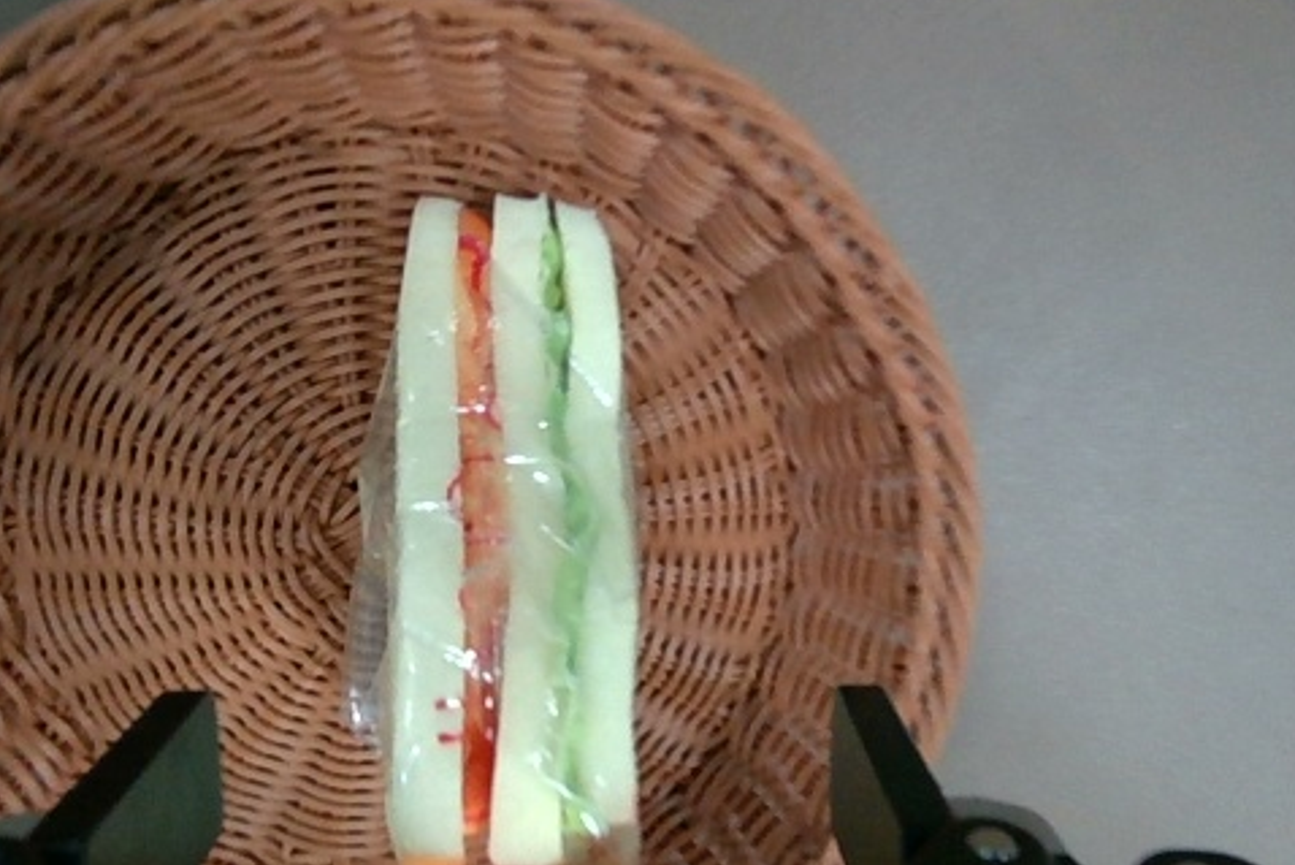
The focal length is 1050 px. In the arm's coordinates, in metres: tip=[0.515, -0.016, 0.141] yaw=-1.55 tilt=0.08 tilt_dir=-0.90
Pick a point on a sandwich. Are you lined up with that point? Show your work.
Sandwich: at (505, 511)
Where the gripper would land: (593, 607)
Gap right in the picture ≈ -0.018 m
Gap up in the picture ≈ 0.016 m
Picture right, in the arm's axes = (cos(yaw), sin(yaw)) = (cos(-1.55), sin(-1.55)) = (0.021, -1.000)
Picture up, in the arm's axes = (-sin(yaw), cos(yaw)) = (1.000, 0.021)
Move = gap right × picture right + gap up × picture up = -0.018 × (0.021, -1.000) + 0.016 × (1.000, 0.021) = (0.016, 0.018) m
New position = tip + move = (0.515, -0.016) + (0.016, 0.018) = (0.531, 0.002) m
Distance to move = √(0.016² + 0.018²) = 0.024 m
Lined up (within 0.02 m)? 0.024 ≥ 0.02, so no
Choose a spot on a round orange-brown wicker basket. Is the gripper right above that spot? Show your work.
Round orange-brown wicker basket: at (98, 326)
Where the gripper would land: (593, 607)
Gap right in the picture ≈ -0.128 m
Gap up in the picture ≈ 0.051 m
Picture right, in the arm's axes = (cos(yaw), sin(yaw)) = (cos(-1.55), sin(-1.55)) = (0.021, -1.000)
Picture up, in the arm's axes = (-sin(yaw), cos(yaw)) = (1.000, 0.021)
Move = gap right × picture right + gap up × picture up = -0.128 × (0.021, -1.000) + 0.051 × (1.000, 0.021) = (0.048, 0.129) m
New position = tip + move = (0.515, -0.016) + (0.048, 0.129) = (0.563, 0.113) m
Distance to move = √(0.048² + 0.129²) = 0.138 m
Lined up (within 0.02 m)? 0.138 ≥ 0.02, so no
